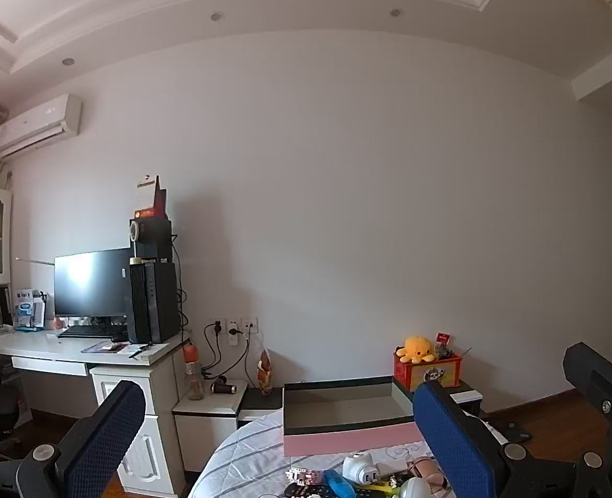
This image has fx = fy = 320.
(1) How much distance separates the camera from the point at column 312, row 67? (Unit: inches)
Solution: The depth is 69.7 in.
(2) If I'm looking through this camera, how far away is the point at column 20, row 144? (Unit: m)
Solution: It's roughly 1.555 m from the lens.
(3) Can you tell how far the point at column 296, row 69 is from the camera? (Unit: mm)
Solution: About 1765 mm.
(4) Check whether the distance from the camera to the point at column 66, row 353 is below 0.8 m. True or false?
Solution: false
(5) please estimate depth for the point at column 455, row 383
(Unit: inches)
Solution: 56.5 in.
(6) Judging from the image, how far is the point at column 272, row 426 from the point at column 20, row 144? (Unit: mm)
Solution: 2472 mm
